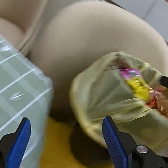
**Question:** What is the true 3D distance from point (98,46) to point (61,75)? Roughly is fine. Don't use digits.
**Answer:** one hundred nine millimetres

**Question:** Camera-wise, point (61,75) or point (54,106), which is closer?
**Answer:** point (61,75)

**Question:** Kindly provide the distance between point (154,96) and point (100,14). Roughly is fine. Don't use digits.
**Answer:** two hundred four millimetres

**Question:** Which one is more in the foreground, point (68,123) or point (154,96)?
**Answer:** point (154,96)

